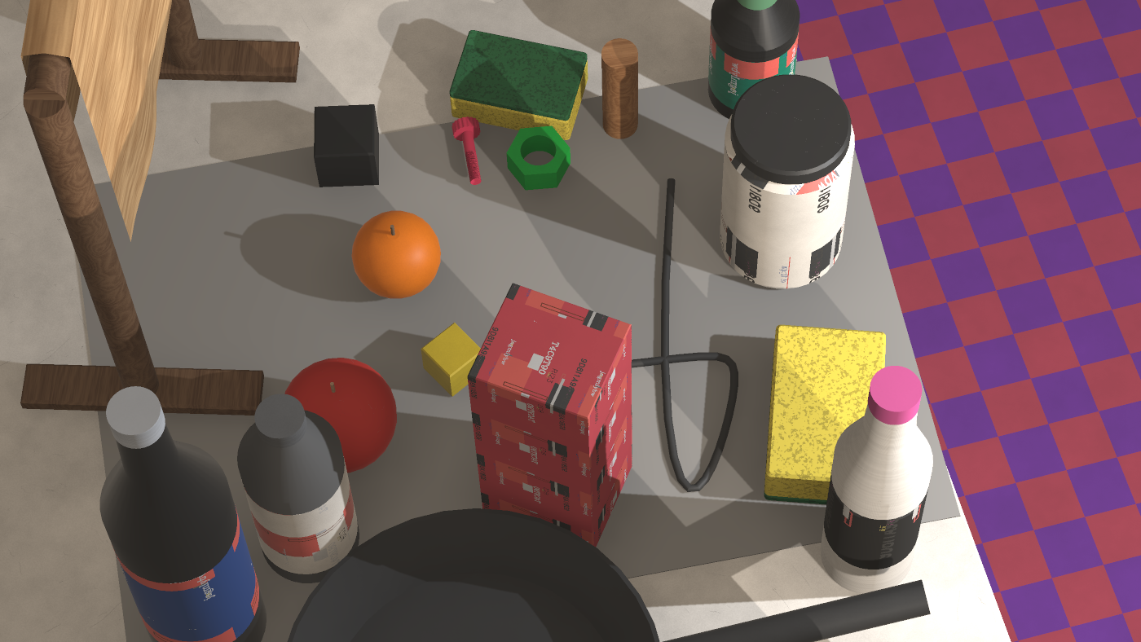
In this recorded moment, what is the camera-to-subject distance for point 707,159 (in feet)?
6.38

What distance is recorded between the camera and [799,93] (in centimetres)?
179.3

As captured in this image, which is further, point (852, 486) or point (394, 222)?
point (394, 222)

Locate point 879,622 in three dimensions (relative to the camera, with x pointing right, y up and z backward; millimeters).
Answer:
(191, -186, -1709)

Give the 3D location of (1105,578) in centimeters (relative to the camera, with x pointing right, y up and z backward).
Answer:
(48.7, -23.4, -252.3)

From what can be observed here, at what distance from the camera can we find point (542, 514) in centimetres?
177.9

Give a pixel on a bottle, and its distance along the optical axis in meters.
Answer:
(297, 490), 1.685 meters

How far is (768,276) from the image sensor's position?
1.88 metres

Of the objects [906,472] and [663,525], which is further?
[663,525]

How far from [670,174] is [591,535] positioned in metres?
0.30

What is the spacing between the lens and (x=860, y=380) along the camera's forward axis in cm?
181.6

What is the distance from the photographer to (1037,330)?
8.683 ft

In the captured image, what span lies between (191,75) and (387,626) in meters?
0.45

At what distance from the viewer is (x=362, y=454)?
179.2 cm

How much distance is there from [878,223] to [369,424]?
1029 mm

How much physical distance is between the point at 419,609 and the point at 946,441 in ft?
3.04

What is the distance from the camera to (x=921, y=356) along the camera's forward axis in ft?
8.65
